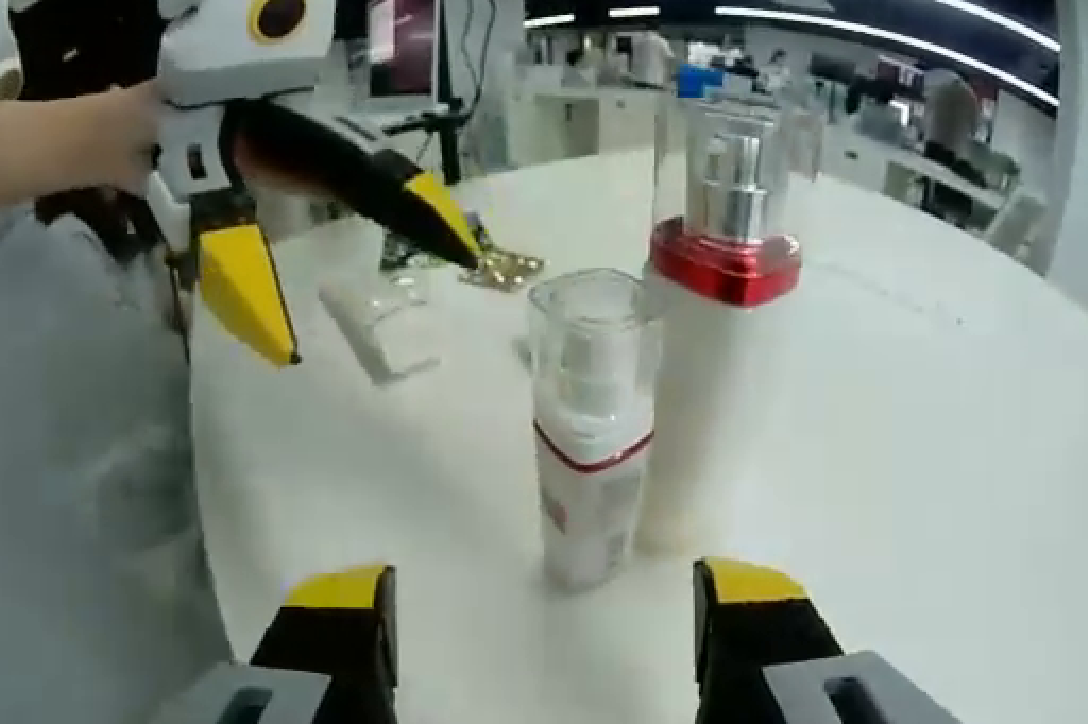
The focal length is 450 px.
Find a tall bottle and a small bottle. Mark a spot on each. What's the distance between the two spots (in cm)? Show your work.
Tall bottle: pixel (723, 328), depth ~ 11.0 cm
Small bottle: pixel (591, 434), depth ~ 11.1 cm
Offset across the image ~ 4.4 cm
Depth offset = 11.1 - 11.0 = 0.1 cm
Total distance = sqrt(offset across the image**2 + depth offset**2) = sqrt(4.4**2 + 0.1**2) = 4.4 cm
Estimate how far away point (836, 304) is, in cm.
34.4
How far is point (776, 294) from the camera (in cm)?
10.6
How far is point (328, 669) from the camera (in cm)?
6.2
